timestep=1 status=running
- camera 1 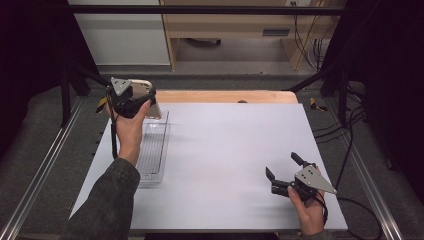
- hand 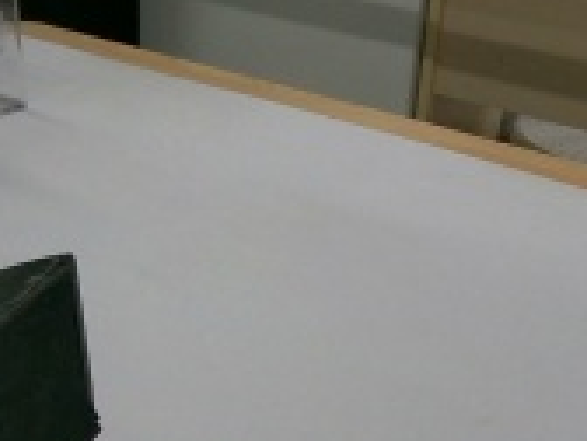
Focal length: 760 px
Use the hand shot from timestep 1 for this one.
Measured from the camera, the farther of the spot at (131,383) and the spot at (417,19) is the spot at (417,19).
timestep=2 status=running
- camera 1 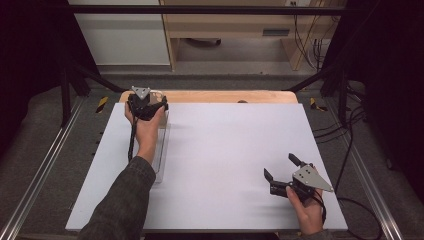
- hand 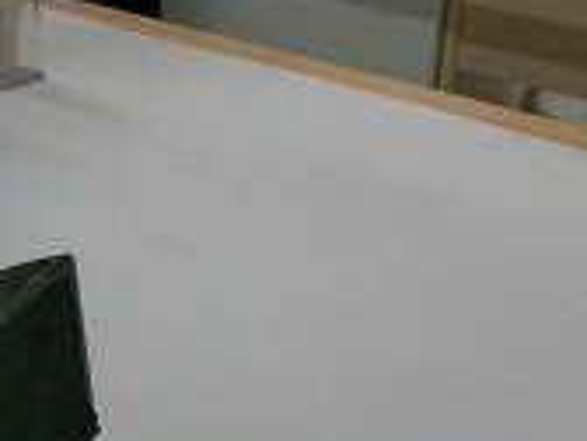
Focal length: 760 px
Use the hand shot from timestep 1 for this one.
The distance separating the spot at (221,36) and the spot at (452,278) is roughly 157.6 cm.
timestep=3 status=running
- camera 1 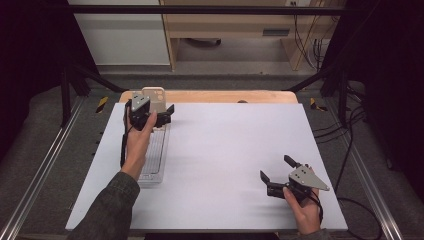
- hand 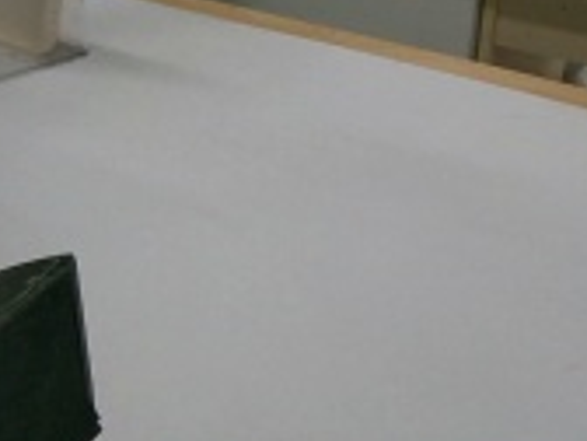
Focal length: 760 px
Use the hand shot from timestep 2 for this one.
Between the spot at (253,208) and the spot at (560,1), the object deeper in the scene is the spot at (560,1).
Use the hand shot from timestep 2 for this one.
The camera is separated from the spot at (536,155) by 40.8 cm.
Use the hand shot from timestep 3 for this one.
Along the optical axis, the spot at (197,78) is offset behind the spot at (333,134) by 6.8 cm.
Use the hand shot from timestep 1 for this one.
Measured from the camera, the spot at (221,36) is 181.8 cm away.
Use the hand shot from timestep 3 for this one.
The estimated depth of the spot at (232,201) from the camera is 32.0 cm.
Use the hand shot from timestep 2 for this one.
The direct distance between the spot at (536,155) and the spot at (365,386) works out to 22.1 cm.
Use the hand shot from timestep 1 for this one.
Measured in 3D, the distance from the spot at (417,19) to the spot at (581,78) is 34.9 cm.
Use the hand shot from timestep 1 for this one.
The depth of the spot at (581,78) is 143.0 cm.
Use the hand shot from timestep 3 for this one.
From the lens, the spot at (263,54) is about 49.0 cm away.
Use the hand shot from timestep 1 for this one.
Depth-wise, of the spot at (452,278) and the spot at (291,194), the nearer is the spot at (452,278).
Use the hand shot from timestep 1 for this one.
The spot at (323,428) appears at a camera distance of 23.9 cm.
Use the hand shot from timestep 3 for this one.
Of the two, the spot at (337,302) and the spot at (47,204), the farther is the spot at (47,204).
